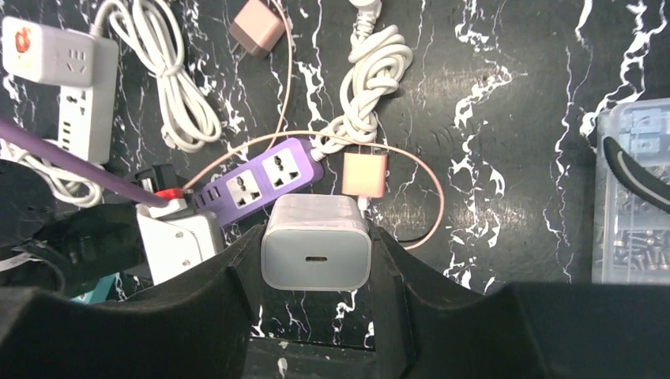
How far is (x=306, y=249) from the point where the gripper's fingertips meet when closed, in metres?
0.019

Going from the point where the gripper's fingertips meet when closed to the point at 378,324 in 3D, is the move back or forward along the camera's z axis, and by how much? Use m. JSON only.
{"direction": "back", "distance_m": 0.039}

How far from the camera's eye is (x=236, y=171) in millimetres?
372

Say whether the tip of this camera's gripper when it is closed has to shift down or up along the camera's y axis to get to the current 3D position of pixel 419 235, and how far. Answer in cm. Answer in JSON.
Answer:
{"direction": "down", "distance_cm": 2.8}

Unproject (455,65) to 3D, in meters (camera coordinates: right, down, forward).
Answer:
(0.113, -0.121, 0.322)

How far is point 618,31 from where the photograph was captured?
0.284 metres

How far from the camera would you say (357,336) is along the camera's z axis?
0.406 metres

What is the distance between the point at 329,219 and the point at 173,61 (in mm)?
337

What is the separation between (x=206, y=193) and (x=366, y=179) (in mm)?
183

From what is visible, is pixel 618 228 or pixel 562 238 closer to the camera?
pixel 618 228

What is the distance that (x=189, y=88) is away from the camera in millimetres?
382

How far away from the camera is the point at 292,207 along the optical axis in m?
0.148

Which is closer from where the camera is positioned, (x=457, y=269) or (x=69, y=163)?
(x=69, y=163)

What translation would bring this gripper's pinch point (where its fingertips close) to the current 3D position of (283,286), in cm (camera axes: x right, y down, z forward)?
(-1.3, 2.0, -1.2)

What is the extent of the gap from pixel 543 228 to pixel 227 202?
12.82 inches

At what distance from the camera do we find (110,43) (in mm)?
406

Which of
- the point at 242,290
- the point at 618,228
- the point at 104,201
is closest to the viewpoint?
the point at 242,290

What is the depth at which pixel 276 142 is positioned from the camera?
38.6cm

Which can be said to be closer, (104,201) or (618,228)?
(618,228)

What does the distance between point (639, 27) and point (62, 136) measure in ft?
2.033

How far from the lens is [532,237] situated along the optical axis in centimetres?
33.2

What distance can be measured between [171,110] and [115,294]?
1.010 feet

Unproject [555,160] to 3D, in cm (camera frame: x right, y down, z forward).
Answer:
(20.3, -3.0, 31.5)

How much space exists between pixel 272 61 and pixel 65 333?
0.367m

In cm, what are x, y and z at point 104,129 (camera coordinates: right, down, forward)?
(-29.6, -8.2, 43.5)

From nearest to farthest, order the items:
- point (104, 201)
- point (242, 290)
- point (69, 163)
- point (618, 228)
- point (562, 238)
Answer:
point (242, 290)
point (69, 163)
point (618, 228)
point (562, 238)
point (104, 201)

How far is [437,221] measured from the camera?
13.94 inches
